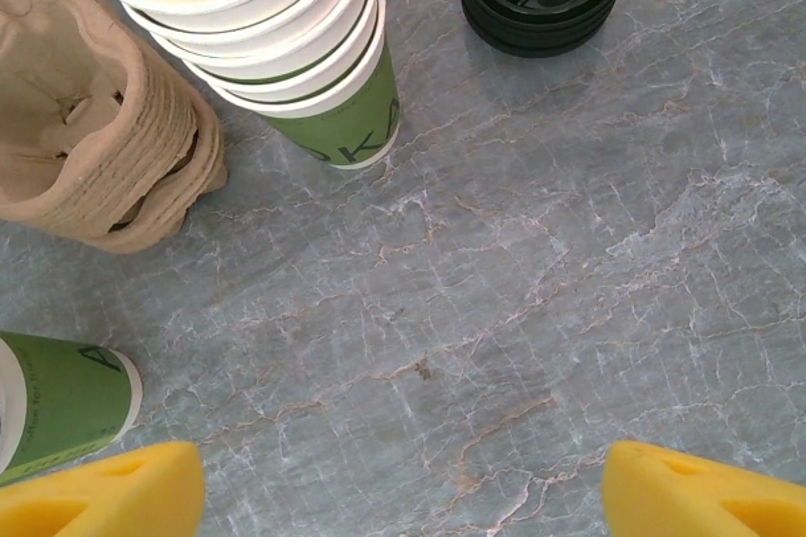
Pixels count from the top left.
Gripper direction (vertical, image) to get away from the black lid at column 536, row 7: down.
Compared with the black lid, the jaws are further to the left in the image.
